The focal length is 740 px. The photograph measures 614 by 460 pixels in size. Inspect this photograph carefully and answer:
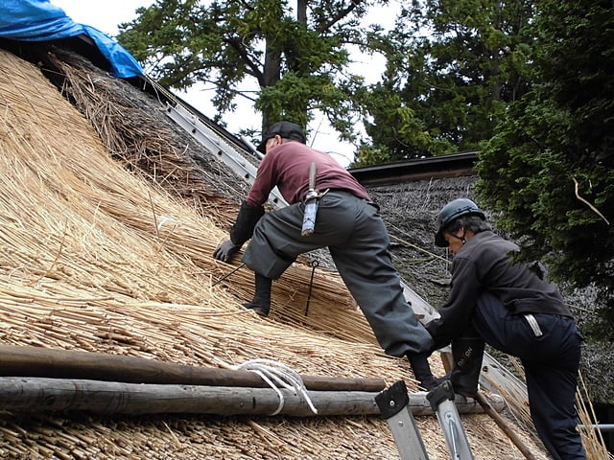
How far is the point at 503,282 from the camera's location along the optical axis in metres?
2.85

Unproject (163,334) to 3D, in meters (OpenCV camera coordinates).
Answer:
(-0.39, 0.28, 1.99)

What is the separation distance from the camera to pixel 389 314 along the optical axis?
9.08 feet

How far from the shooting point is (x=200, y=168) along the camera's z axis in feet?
13.2

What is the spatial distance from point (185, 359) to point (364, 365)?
3.14 feet

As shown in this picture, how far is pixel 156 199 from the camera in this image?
3.51 metres

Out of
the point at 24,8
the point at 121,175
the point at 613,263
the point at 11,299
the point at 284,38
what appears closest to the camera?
the point at 11,299

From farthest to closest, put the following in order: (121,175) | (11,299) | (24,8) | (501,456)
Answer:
(24,8) → (121,175) → (501,456) → (11,299)

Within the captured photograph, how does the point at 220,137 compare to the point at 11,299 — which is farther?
the point at 220,137

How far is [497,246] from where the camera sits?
287 centimetres

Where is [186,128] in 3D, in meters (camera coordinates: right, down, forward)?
(-0.79, -0.66, 4.82)

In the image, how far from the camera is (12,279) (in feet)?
6.51

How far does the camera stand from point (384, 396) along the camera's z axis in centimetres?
206

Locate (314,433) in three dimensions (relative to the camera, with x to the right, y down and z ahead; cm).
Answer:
(2, 59, 215)

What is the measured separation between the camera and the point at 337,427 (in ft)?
7.52

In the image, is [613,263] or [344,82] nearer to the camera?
[613,263]

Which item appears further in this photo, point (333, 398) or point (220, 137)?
point (220, 137)

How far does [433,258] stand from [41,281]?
3108mm

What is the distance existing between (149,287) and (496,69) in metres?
10.6

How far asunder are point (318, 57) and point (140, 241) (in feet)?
25.1

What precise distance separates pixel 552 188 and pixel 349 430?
1027 mm

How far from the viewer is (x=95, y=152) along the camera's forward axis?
3.82 metres

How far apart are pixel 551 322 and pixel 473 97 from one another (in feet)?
33.5
